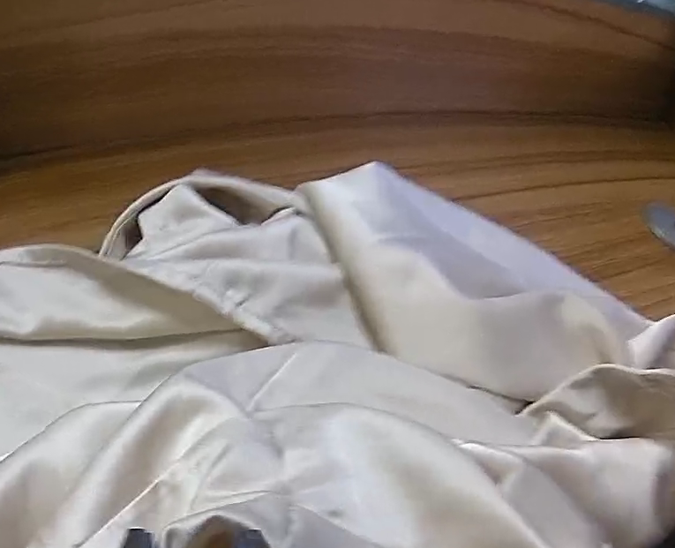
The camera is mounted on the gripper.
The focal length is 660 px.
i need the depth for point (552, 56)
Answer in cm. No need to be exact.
55
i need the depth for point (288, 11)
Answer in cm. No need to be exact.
41
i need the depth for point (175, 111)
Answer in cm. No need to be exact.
43
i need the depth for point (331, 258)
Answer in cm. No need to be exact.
34
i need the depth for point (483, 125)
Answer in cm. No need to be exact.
55
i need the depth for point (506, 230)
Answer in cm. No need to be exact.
41
